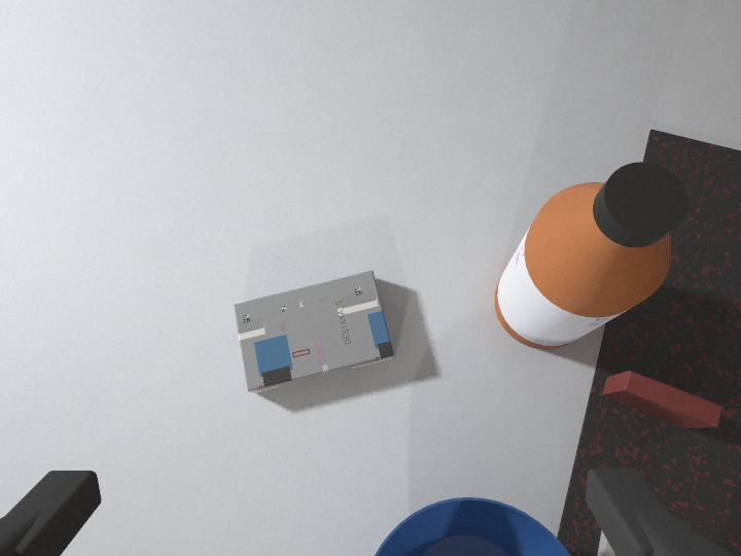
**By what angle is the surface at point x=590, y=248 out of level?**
60°

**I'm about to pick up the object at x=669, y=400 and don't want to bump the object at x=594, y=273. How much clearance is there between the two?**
2.9 cm

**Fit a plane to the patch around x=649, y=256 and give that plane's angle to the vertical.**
30°

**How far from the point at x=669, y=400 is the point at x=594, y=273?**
11.8 cm

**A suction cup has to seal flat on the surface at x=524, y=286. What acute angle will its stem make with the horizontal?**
0°

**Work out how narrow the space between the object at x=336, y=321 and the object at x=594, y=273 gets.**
7.2 cm

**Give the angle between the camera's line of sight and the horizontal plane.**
73°

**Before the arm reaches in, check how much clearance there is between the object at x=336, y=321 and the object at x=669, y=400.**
13.0 cm

